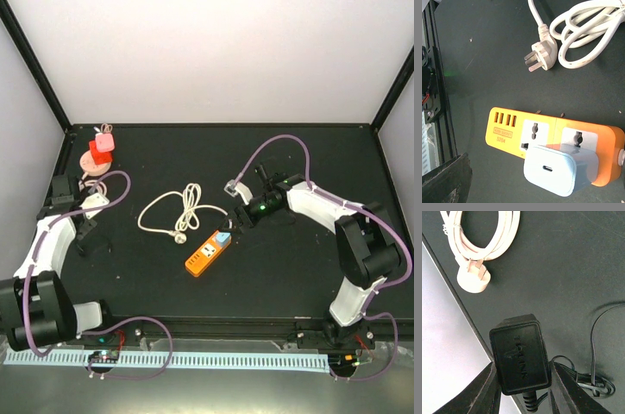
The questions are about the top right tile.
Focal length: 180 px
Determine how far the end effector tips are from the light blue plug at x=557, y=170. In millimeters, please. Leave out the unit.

29

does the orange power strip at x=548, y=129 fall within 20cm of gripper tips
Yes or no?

yes

